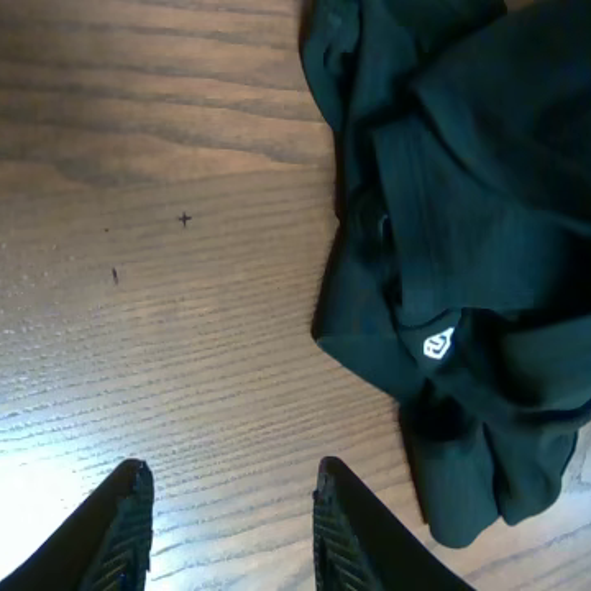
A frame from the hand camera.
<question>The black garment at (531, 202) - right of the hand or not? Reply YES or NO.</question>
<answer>YES</answer>
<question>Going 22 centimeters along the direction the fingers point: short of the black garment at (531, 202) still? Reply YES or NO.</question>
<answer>NO</answer>
